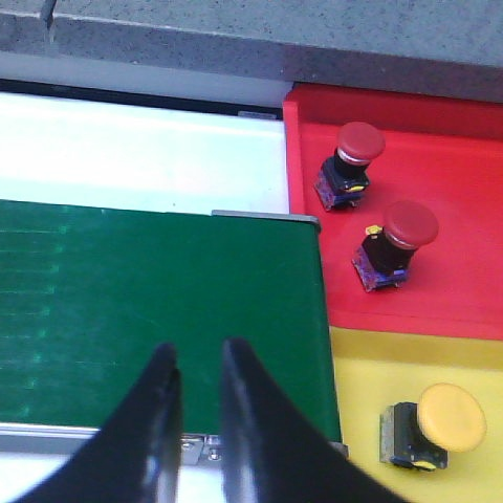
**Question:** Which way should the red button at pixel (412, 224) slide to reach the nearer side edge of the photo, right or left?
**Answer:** right

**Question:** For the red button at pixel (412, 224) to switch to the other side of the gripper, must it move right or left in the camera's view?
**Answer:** left

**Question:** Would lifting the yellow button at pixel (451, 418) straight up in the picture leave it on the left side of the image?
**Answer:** no

